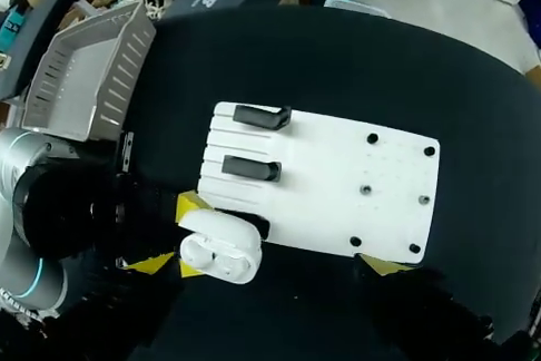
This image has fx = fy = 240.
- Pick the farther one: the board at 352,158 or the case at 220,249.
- the board
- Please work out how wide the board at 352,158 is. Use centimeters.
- about 15.9 cm
